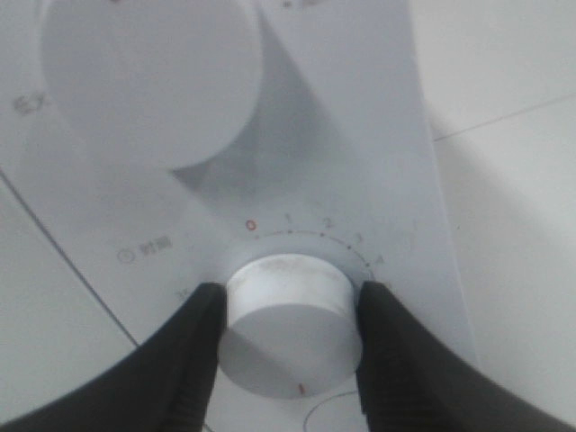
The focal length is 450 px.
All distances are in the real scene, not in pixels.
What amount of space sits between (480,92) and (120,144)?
0.420m

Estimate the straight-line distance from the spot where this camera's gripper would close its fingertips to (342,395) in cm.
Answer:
3.8

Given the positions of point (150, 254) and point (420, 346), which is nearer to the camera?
point (420, 346)

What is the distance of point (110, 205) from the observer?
0.106m

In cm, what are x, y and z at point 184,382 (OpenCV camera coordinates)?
(-1.7, 3.0, 7.4)

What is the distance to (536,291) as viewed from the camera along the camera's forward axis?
0.748 ft

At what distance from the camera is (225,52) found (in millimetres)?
74

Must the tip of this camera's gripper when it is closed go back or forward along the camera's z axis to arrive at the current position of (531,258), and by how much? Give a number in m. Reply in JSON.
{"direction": "forward", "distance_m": 0.126}

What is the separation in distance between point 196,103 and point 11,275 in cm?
7.7

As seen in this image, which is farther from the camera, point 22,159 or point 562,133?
point 562,133

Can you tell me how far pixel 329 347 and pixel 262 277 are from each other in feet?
0.073

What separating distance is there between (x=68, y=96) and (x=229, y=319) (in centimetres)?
5.7

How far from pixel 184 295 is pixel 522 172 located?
0.892 feet

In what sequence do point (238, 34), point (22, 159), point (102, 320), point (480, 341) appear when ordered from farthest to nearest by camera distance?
point (480, 341), point (102, 320), point (22, 159), point (238, 34)

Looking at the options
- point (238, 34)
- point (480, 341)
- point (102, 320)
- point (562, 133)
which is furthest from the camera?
point (562, 133)

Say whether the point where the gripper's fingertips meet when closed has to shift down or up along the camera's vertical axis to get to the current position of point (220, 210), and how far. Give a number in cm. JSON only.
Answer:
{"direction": "up", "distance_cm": 2.9}

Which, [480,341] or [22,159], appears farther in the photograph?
[480,341]

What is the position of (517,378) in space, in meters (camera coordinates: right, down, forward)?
(0.098, 0.077, 0.195)

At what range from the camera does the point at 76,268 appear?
11.5 cm

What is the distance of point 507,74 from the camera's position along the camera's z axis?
44.4 cm

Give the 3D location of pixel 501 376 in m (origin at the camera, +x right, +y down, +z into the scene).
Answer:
(0.093, 0.077, 0.198)

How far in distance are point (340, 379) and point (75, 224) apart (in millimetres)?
73

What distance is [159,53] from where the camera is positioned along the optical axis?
0.244 feet

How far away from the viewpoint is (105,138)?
80 millimetres

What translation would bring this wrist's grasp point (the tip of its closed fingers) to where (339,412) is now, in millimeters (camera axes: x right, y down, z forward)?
(16, 36, 23)

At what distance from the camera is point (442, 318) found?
129 millimetres

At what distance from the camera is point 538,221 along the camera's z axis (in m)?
0.267
